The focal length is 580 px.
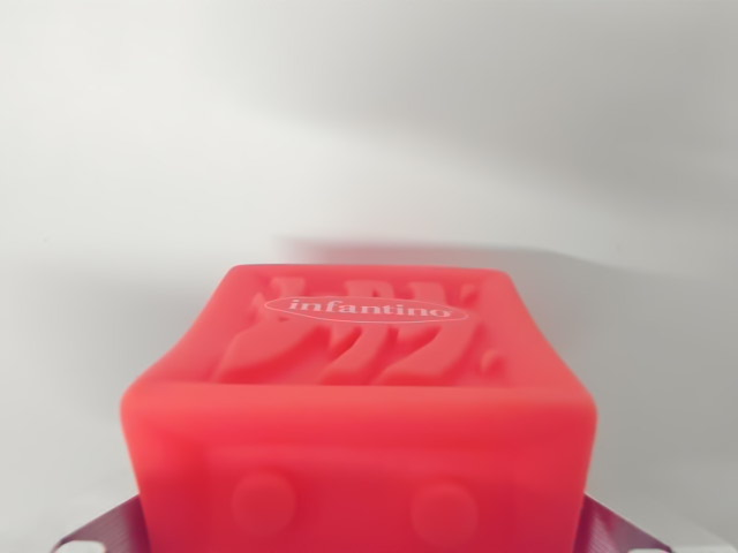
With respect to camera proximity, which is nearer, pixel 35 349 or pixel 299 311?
pixel 299 311

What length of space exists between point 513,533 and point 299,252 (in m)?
0.080

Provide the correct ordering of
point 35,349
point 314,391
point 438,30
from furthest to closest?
point 35,349 → point 438,30 → point 314,391

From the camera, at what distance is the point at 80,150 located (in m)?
0.131

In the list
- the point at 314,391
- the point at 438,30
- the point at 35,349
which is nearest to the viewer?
the point at 314,391

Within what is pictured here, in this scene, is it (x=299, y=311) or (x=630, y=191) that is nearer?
(x=299, y=311)

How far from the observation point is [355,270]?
0.109 metres

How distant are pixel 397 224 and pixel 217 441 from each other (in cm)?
7.6

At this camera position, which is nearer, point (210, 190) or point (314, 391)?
point (314, 391)

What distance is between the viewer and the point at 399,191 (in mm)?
133

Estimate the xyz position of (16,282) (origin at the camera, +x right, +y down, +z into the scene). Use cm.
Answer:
(-8.6, 0.1, 14.0)

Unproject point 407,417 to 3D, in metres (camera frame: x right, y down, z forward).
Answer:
(0.004, 0.017, 0.070)

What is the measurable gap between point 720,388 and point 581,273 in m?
0.048

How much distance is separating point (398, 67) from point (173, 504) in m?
0.095

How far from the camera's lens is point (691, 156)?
0.429ft

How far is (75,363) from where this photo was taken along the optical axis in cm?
14.6

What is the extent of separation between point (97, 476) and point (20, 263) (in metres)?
0.059

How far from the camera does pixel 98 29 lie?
12.4 centimetres

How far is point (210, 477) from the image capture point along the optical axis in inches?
2.87

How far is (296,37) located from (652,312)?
10.3cm

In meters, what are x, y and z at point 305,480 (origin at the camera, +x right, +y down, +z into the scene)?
(-0.009, 0.025, 0.073)

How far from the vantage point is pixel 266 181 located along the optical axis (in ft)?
0.435

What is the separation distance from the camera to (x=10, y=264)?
0.138 m
